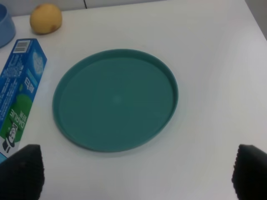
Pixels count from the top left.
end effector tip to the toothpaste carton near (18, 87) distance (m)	0.38
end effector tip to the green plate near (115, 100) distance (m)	0.35
